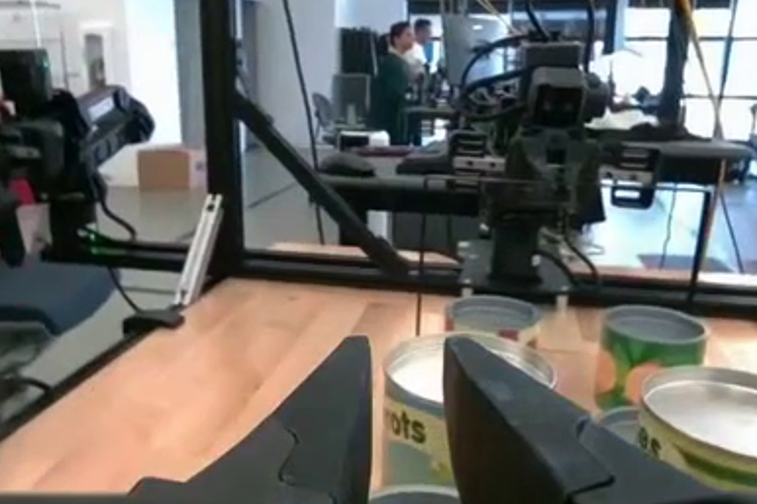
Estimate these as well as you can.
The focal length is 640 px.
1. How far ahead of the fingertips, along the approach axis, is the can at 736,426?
About 91 millimetres.
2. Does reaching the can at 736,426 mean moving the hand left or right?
Right.
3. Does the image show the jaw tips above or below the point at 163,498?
Above.
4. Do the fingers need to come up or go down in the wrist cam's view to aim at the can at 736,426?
Down.
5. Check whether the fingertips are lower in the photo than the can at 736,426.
No.
